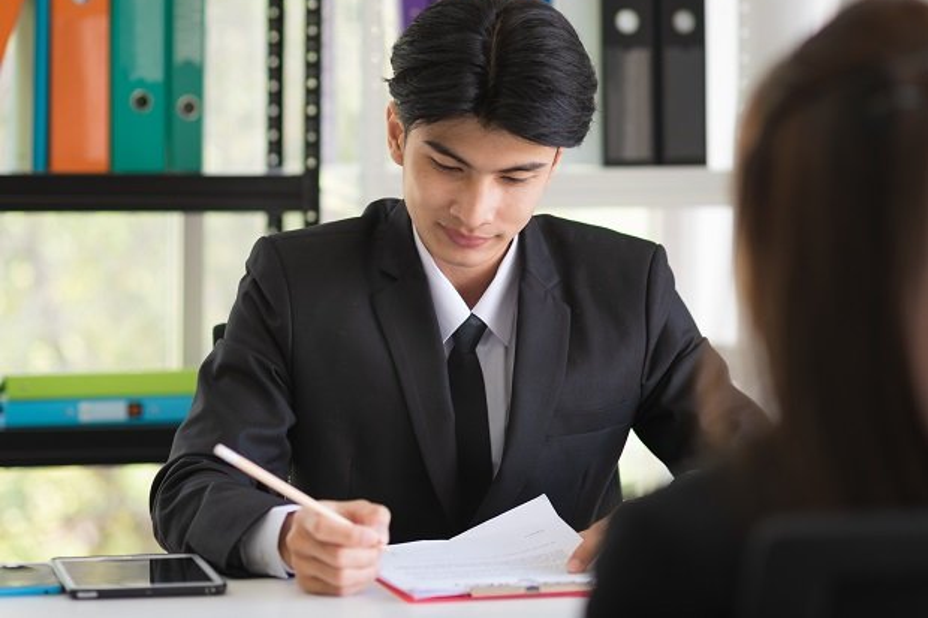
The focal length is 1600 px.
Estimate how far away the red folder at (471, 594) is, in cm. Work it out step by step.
Edge pixels: (387, 590), (589, 592)
Actual span ≈ 18.7 cm
Span in pixels = √((589 - 387)² + (592 - 590)²) = 202 px
Depth = focal length · actual span / span in pixels = 1600 · 18.7 / 202 = 148.1 cm
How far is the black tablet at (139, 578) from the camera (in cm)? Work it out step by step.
Edge pixels: (58, 578), (217, 573)
Actual span ≈ 15.2 cm
Span in pixels = √((217 - 58)² + (578 - 573)²) = 159 px
Depth = focal length · actual span / span in pixels = 1600 · 15.2 / 159 = 153.0 cm
